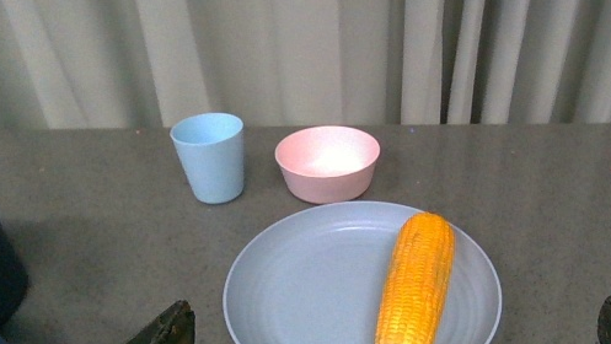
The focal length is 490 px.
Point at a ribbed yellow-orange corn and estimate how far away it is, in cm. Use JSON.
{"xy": [423, 252], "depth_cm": 39.8}
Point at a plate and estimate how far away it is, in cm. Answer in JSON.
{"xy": [303, 285], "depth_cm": 43.3}
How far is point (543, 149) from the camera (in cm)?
65.9
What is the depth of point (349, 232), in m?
0.488
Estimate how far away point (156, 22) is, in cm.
62.5
